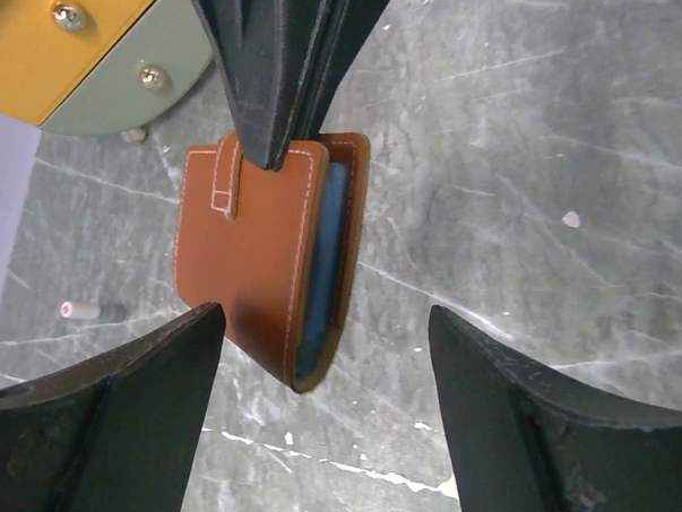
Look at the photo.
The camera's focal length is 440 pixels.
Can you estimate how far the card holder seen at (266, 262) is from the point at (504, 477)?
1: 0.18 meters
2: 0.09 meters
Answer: 2: 0.09 meters
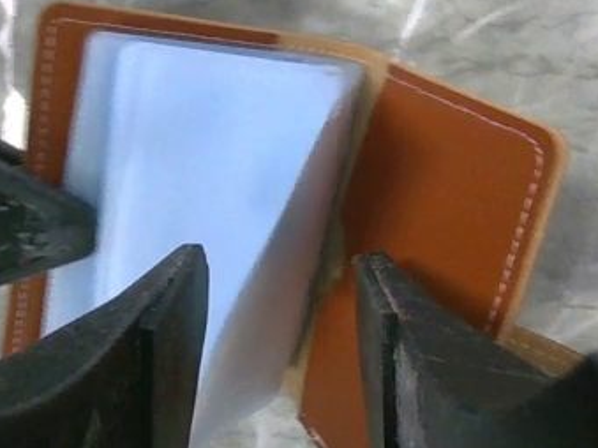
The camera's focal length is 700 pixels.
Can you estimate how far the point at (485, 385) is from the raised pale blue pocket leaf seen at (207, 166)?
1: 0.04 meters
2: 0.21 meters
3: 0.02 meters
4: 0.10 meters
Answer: 4: 0.10 meters
